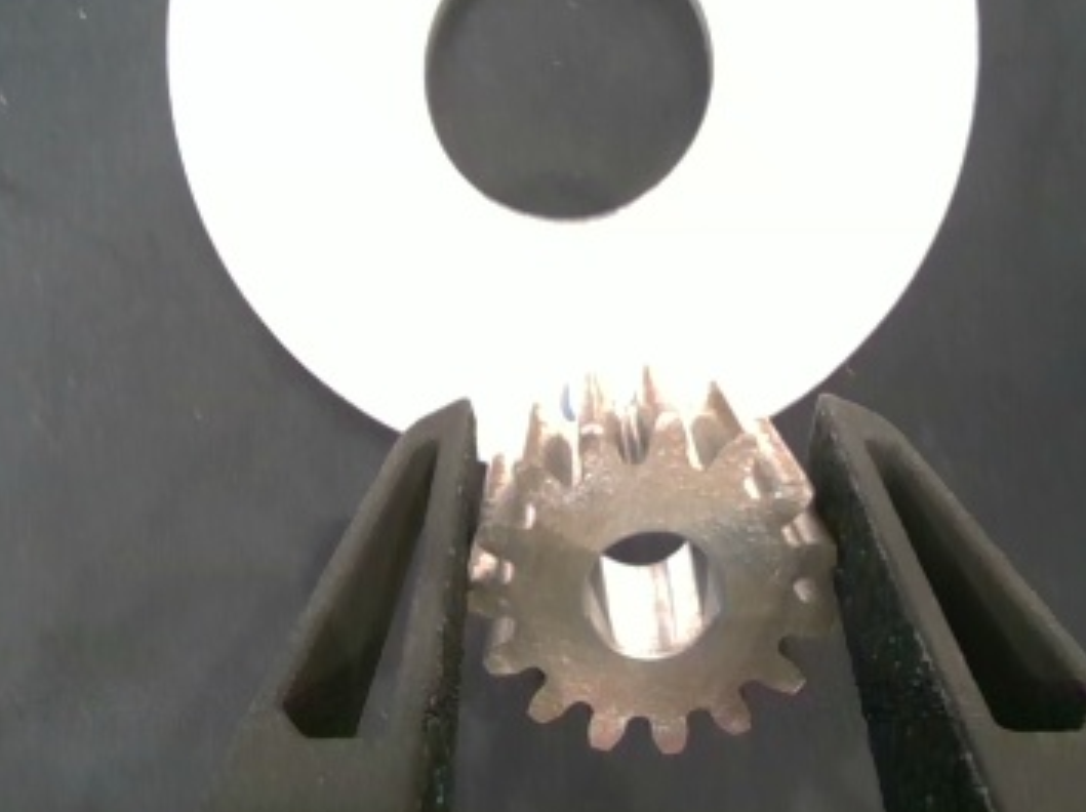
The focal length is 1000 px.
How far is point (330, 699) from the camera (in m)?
0.084
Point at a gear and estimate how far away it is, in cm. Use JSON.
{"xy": [647, 635], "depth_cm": 11.5}
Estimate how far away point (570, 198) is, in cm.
18.0
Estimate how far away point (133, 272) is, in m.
0.187
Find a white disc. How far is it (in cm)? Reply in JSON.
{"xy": [435, 296], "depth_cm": 17.8}
